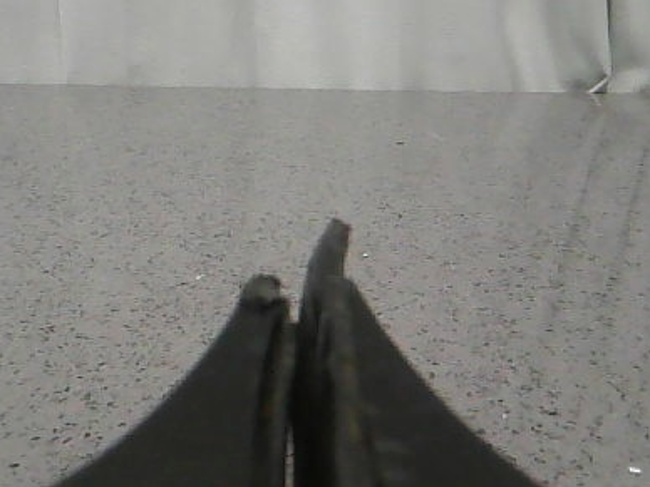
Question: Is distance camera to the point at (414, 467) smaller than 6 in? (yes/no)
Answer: Yes

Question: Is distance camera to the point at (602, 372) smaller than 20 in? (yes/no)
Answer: Yes

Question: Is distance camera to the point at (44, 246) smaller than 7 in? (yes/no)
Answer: No

